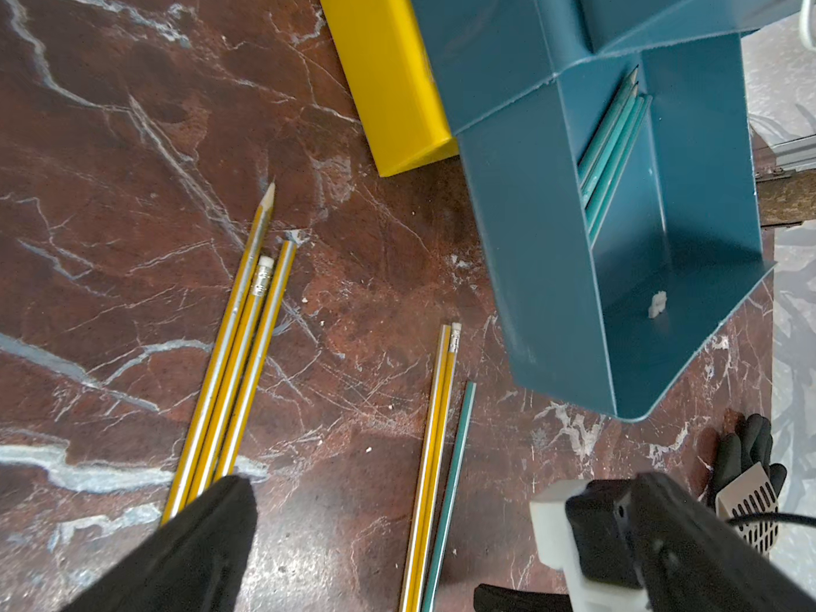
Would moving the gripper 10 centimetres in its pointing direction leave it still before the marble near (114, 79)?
yes
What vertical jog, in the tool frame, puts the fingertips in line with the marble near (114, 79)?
8 centimetres up
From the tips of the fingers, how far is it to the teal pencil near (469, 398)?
18 centimetres
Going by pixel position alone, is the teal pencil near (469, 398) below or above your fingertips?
above
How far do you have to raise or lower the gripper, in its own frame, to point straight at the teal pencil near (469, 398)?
11 centimetres down
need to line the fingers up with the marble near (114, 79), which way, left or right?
left
